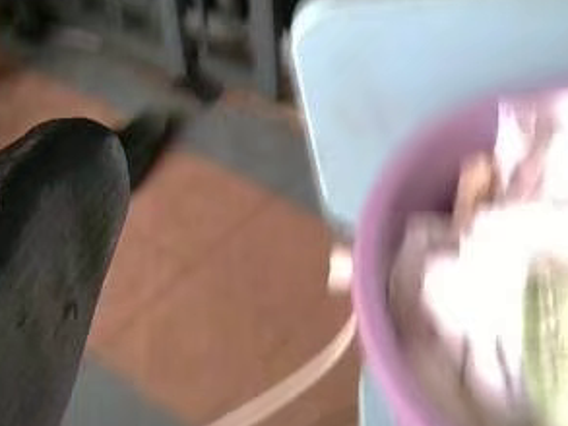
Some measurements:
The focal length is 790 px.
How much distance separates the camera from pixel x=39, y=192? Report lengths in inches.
3.1 inches

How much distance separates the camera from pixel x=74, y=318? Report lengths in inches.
3.5 inches

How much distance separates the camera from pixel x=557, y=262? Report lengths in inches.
14.4 inches

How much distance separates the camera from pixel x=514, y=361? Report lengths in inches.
14.5 inches

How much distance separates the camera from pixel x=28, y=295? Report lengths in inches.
2.9 inches

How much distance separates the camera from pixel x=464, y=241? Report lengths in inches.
16.5 inches

